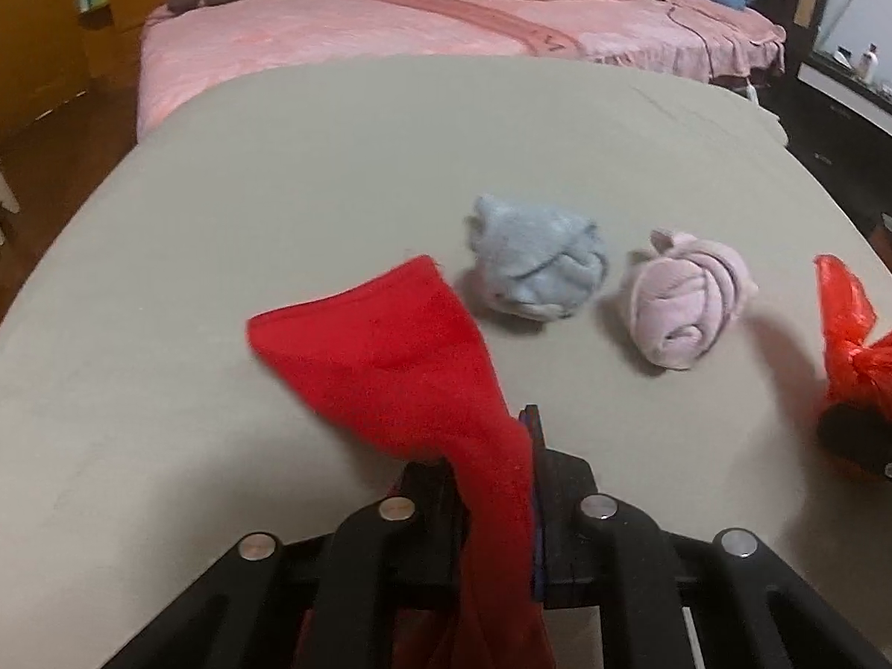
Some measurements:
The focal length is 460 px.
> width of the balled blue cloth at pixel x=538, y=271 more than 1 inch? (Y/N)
Y.
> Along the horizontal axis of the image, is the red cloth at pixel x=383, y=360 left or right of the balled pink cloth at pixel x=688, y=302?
Left.
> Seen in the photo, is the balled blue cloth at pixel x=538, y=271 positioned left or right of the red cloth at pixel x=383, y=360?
Right.
